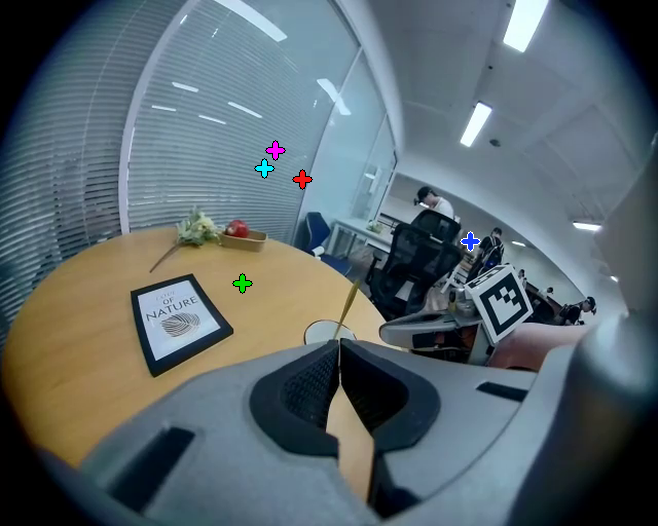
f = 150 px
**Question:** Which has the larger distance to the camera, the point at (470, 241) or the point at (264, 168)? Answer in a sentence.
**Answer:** The point at (470, 241) is further.

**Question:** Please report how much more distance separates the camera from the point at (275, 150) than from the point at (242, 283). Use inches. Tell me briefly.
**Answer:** About 15.2 inches.

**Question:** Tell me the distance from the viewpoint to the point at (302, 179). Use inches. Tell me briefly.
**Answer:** About 42.3 inches from the camera.

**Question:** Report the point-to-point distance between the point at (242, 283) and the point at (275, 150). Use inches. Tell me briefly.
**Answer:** About 31.9 inches apart.

